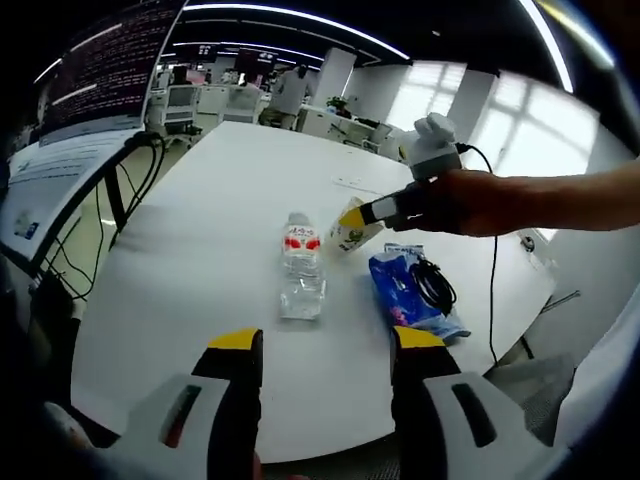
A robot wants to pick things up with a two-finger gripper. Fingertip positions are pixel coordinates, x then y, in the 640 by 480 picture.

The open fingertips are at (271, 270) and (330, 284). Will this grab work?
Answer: Yes

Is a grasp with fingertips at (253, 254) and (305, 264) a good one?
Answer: No

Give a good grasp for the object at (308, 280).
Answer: [[272, 265], [324, 270]]

